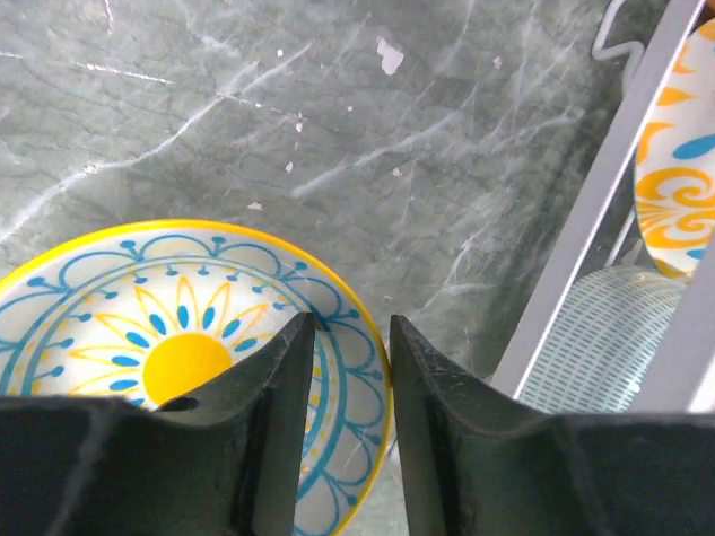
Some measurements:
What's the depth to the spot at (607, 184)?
The camera is 0.163m from the spot at (607, 184).
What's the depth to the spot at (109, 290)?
The camera is 0.131m from the spot at (109, 290).
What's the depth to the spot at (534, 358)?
The camera is 0.158m from the spot at (534, 358).
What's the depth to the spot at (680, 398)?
The camera is 0.113m from the spot at (680, 398).
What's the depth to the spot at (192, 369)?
The camera is 0.156m from the spot at (192, 369).
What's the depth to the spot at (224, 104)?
The camera is 0.162m from the spot at (224, 104).
